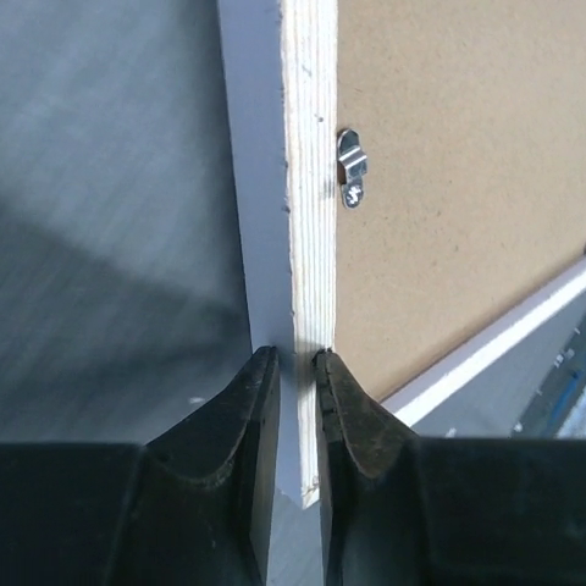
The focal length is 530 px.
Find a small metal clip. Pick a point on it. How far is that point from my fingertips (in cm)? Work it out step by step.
Where the fingertips would meet: pixel (293, 359), depth ≈ 14.9 cm
Small metal clip: pixel (350, 155), depth ≈ 14.6 cm
Forward = object depth - fingertip depth = 14.6 - 14.9 = -0.3 cm
Right of the fingertips ≈ 1.6 cm
Down from the fingertips ≈ -5.7 cm
Total distance = √(forward² + right² + down²) = √((-0.3)² + 1.6² + (-5.7)²) = 5.9 cm
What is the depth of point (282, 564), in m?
0.226
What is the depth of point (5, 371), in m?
0.110
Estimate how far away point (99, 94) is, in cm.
10.0
